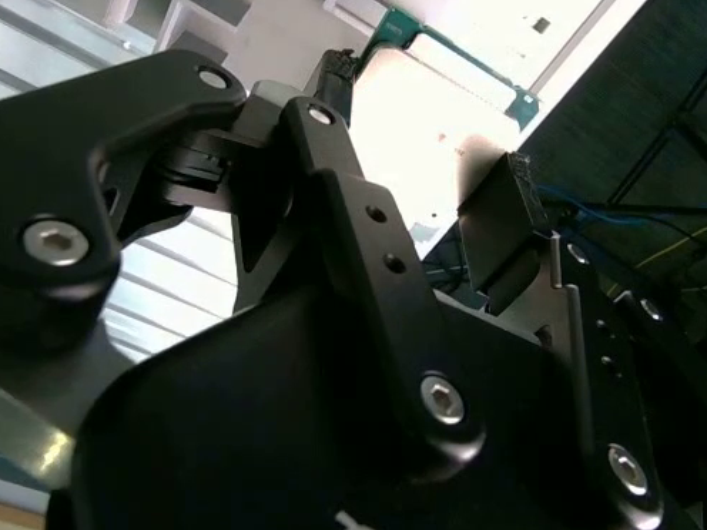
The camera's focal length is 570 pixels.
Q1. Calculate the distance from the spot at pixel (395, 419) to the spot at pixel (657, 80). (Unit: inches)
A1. Around 51.9in, point to point.

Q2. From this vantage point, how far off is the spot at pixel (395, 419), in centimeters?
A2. Depth: 6.6cm.

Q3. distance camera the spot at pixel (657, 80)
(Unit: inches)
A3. Around 45.0in.

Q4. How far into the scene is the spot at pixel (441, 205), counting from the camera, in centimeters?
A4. It's about 16.3cm away.

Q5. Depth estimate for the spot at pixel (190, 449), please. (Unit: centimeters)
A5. The spot at pixel (190, 449) sits about 5.9cm away.

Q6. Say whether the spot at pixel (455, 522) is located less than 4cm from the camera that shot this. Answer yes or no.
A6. No.

